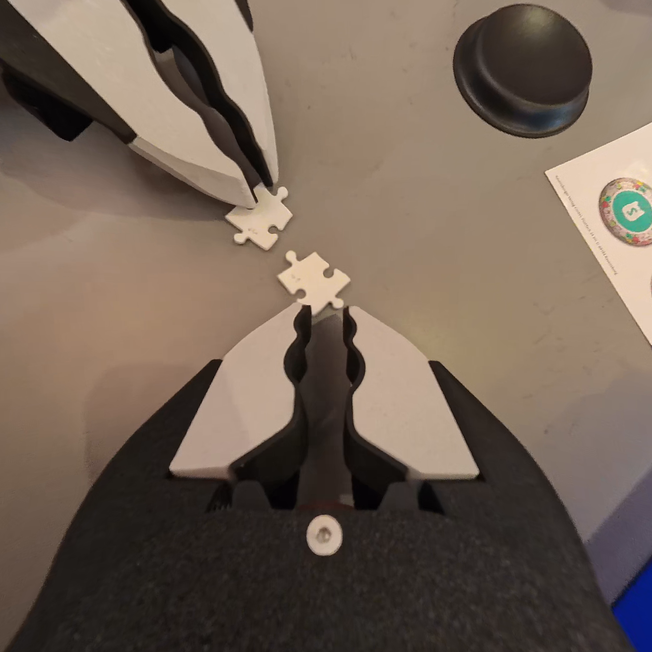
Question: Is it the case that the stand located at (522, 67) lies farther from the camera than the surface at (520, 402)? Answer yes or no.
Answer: Yes

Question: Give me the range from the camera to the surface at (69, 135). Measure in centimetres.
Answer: 12.7 centimetres from the camera.

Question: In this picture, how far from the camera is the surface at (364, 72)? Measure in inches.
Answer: Depth: 7.2 inches.

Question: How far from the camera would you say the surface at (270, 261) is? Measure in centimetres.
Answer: I'd say 15.7 centimetres.

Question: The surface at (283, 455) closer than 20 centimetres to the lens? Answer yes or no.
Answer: Yes

